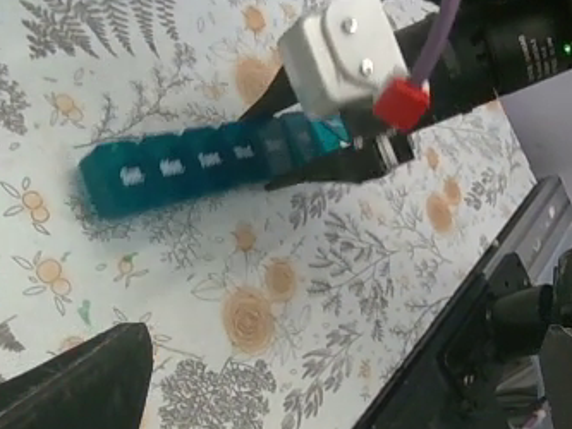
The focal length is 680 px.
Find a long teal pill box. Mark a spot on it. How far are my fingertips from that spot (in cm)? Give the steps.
Where the fingertips would meet: pixel (346, 340), depth ≈ 14.9 cm
Long teal pill box: pixel (146, 174), depth ≈ 36.6 cm
Forward = object depth − fingertip depth = 36.6 − 14.9 = 21.7 cm
Right of the fingertips ≈ -11.0 cm
Down from the fingertips ≈ -6.4 cm
Straight-line distance = √(forward² + right² + down²) = √(21.7² + (-11.0)² + (-6.4)²) = 25.2 cm
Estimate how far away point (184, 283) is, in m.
0.393
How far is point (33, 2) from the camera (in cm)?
36.2
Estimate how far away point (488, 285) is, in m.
0.647
